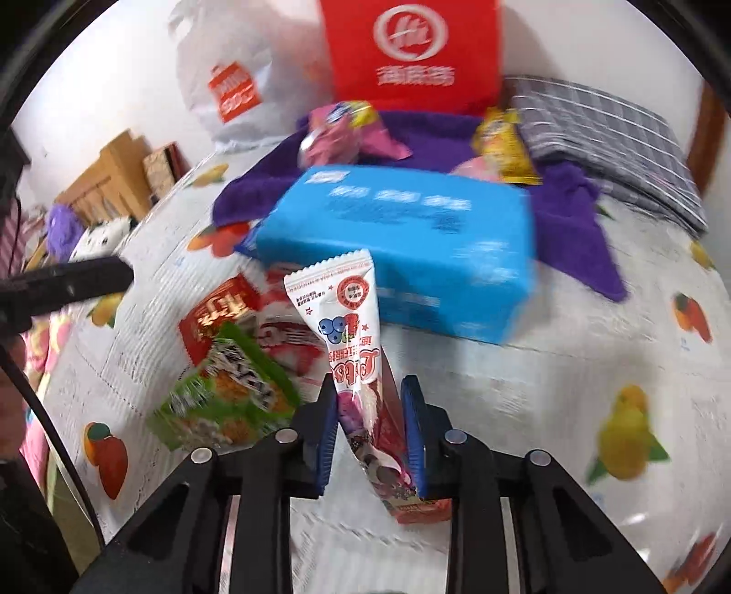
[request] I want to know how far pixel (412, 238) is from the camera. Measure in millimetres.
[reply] Roughly 131 mm.
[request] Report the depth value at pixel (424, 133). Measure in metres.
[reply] Roughly 0.311 m.
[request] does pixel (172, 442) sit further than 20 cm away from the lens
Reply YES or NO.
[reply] NO.
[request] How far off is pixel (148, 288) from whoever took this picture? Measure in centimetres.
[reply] Roughly 22.3 cm.
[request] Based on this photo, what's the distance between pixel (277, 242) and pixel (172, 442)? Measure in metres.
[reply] Roughly 0.139 m.
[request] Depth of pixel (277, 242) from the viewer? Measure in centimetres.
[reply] Roughly 14.9 cm.
